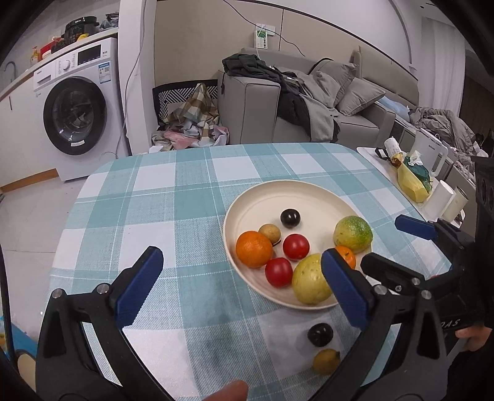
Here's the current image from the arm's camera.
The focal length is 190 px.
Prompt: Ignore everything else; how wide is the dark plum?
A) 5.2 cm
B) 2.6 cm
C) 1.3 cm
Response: B

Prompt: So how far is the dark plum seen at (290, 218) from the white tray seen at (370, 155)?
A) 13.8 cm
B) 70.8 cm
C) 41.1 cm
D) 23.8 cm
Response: B

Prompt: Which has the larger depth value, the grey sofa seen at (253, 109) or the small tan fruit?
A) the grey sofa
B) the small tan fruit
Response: A

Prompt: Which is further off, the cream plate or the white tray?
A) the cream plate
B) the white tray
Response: B

